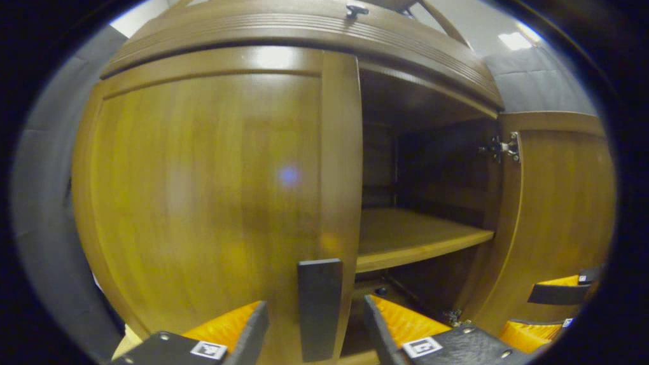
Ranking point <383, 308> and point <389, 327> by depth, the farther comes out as point <383, 308>.
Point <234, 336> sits 7 cm from the camera.
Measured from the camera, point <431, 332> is 7 cm away.
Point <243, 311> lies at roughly 11 cm from the camera.
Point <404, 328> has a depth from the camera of 8 cm.
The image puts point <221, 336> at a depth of 7 cm.
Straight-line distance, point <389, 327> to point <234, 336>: 9 cm.
